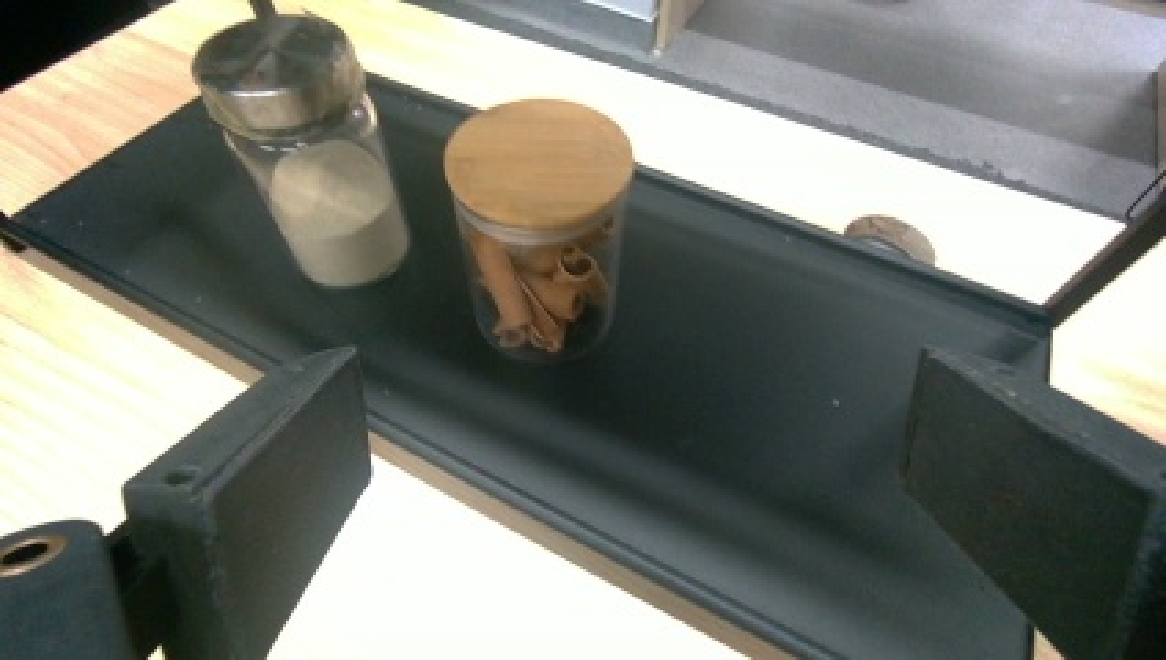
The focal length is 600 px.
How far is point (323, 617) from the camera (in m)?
0.217
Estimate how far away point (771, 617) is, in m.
0.208
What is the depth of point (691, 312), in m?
0.283
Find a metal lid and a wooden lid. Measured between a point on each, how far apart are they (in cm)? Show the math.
Metal lid: at (276, 67), depth ≈ 21.1 cm
Wooden lid: at (540, 166), depth ≈ 21.0 cm
Difference in the image plane ≈ 10.1 cm
Depth difference = 21.1 − 21.0 = 0.1 cm
Total distance = √(difference in the image plane² + depth difference²) = √(10.1² + 0.1²) = 10.1 cm
